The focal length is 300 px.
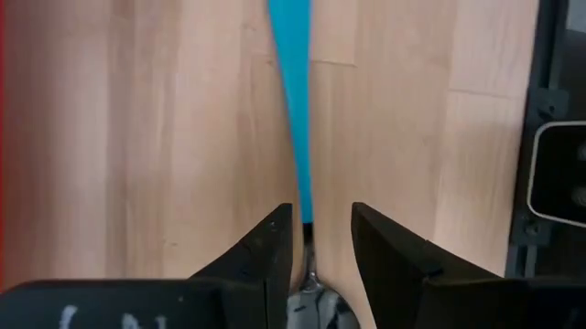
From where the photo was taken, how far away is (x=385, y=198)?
0.431 feet

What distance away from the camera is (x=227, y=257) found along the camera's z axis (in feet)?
0.220

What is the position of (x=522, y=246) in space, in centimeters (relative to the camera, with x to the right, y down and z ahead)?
(11.5, 4.0, 14.9)

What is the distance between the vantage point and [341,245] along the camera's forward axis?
12.9cm

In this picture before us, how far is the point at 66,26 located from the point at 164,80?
0.036 m

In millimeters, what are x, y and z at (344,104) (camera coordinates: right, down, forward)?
(21, -26, 124)

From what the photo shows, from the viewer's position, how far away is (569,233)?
0.153 meters

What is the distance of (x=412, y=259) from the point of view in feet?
0.210

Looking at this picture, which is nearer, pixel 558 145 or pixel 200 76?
pixel 200 76

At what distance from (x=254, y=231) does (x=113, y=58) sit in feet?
0.266

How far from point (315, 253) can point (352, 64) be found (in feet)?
0.267

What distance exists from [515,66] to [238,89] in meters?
0.131

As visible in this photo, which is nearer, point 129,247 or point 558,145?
point 129,247

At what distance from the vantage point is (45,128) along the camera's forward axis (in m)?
0.102

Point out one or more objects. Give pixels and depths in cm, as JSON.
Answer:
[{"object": "blue handle", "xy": [293, 109], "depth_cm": 11.7}, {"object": "black frame rail", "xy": [549, 109], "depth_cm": 14.3}]

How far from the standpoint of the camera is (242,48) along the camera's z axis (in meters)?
0.114

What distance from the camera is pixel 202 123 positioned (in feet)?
0.370

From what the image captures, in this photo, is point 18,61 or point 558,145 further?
point 558,145
